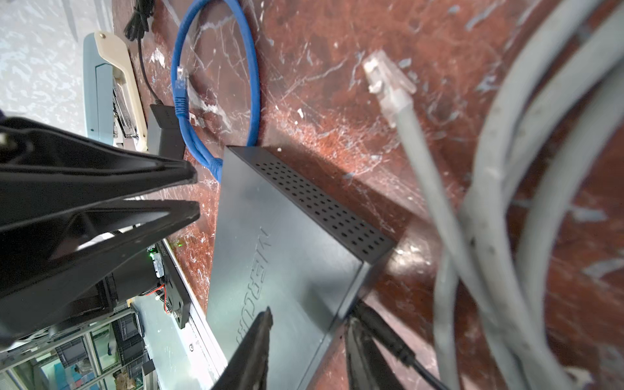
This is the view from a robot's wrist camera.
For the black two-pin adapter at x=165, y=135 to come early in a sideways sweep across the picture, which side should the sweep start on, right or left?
Left
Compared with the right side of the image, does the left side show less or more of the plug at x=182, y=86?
More
